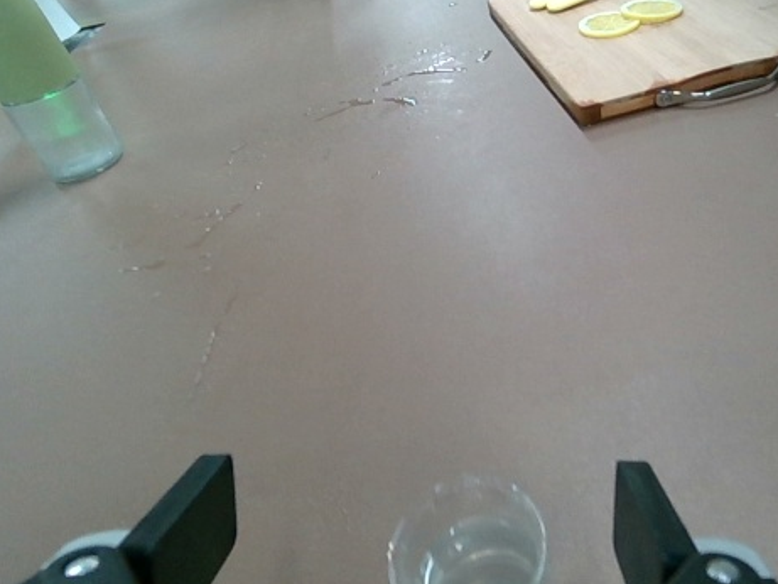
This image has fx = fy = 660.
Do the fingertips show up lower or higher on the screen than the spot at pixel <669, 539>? Higher.
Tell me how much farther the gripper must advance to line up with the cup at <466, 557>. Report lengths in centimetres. About 8.1 centimetres.
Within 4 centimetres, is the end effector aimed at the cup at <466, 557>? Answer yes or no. No.
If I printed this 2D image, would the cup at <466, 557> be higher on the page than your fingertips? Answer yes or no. No.
